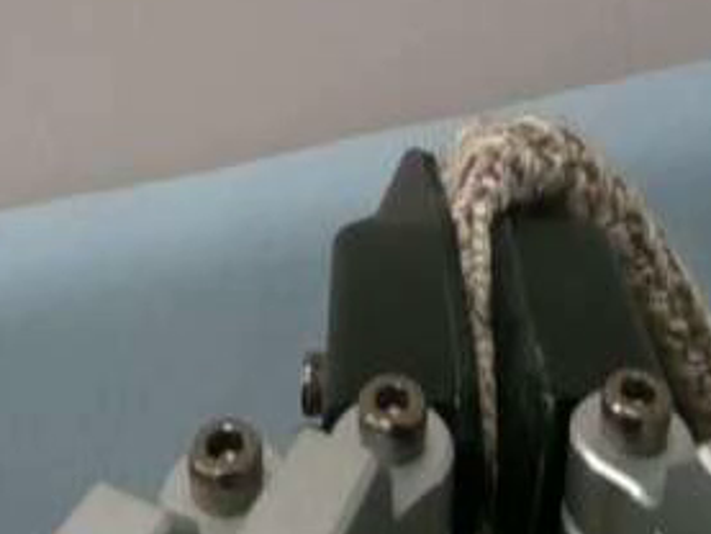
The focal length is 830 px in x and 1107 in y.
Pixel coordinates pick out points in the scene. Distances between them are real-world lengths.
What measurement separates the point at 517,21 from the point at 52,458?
440 mm

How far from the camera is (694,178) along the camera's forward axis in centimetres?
53.6

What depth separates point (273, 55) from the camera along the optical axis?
67.8 cm

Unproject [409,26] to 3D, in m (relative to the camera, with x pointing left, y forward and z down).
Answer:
(-0.043, 0.660, -0.145)

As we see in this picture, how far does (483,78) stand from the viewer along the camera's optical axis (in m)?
0.67

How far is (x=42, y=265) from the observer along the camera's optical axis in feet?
1.98

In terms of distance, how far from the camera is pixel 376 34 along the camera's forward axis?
66.5 centimetres

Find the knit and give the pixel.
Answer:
(648,265)

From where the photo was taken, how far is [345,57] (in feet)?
2.21

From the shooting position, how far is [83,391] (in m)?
0.62

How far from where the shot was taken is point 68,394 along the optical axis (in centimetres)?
62.1

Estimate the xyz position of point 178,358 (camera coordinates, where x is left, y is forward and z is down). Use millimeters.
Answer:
(128, 602, 49)

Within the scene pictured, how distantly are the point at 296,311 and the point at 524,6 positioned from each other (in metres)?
0.26
